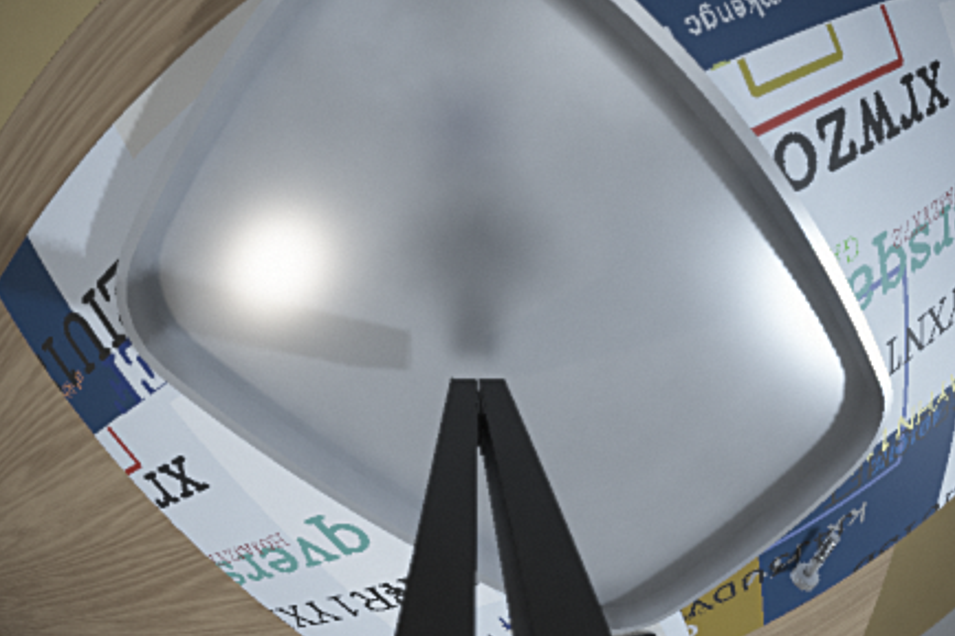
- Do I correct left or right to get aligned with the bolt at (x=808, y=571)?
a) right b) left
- a
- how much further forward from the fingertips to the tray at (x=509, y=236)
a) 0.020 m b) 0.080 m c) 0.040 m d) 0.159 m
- a
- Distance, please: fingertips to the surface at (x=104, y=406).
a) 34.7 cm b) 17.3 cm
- b
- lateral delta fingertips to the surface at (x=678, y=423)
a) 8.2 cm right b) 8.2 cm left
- a
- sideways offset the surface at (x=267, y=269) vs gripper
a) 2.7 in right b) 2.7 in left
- b
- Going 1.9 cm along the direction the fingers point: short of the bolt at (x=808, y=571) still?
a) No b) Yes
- a
